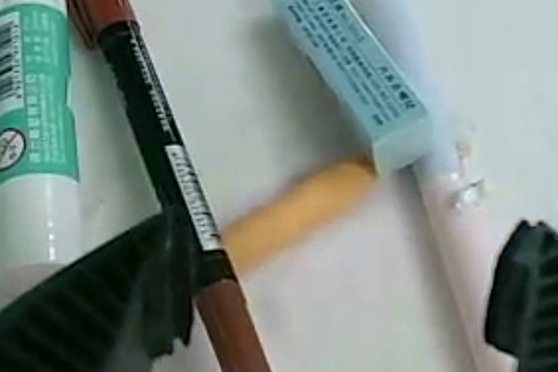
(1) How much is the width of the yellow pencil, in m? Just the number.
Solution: 0.012
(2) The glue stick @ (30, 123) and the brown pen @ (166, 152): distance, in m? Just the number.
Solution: 0.031
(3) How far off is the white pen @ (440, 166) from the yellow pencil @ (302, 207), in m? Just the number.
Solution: 0.032
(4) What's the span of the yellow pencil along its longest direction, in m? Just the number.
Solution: 0.039
